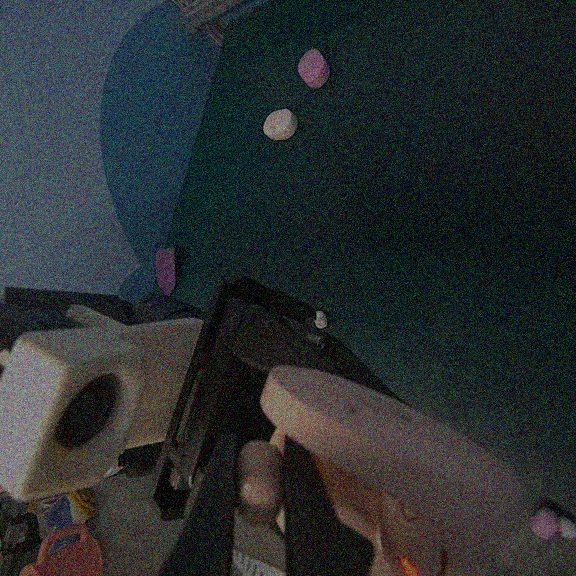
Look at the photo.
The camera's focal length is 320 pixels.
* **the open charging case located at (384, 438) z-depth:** 66 mm
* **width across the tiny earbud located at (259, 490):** 10 mm
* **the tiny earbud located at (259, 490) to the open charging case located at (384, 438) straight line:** 30 mm
